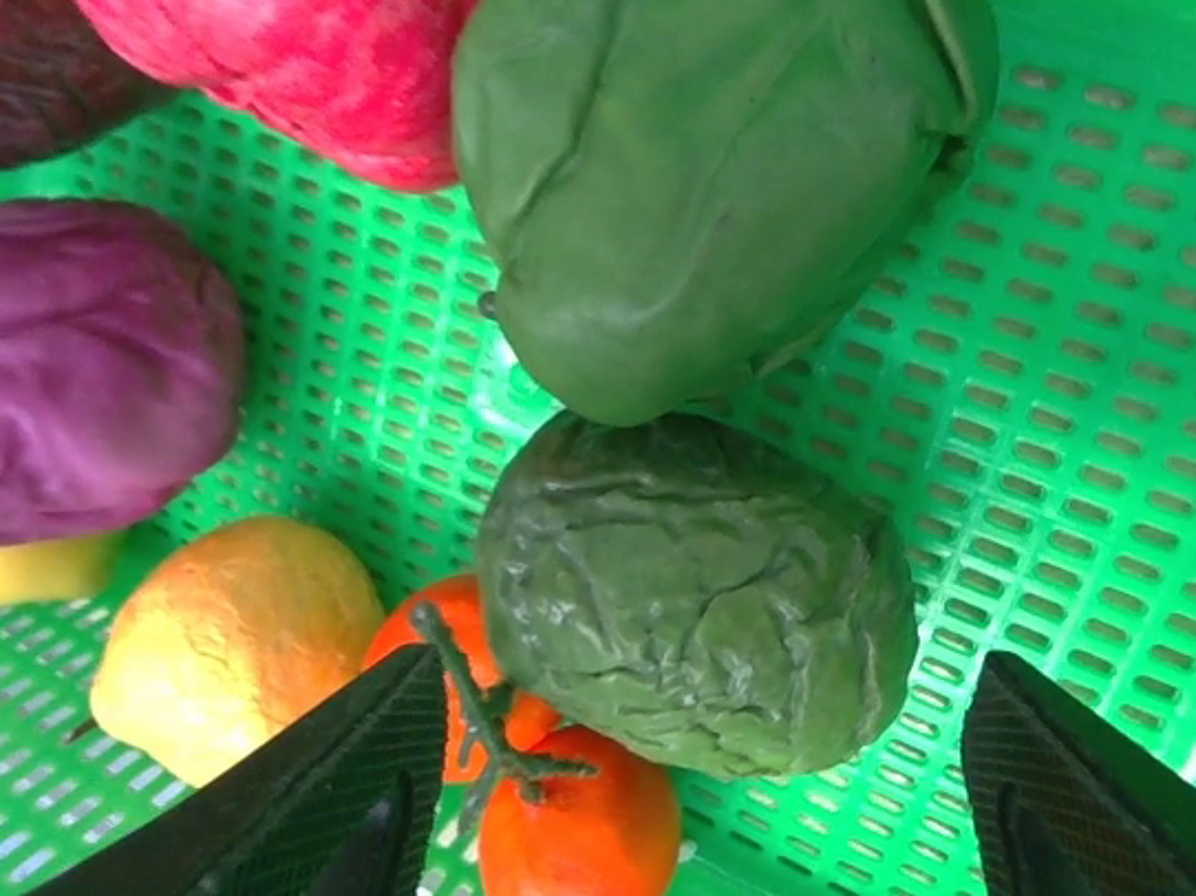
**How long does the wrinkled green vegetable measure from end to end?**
I'd say 2.8 inches.

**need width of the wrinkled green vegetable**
About 2.0 inches, judging by the image.

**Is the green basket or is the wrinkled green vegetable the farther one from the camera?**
The green basket is deeper.

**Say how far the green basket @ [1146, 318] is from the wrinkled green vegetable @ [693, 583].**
Looks like 3.4 inches.

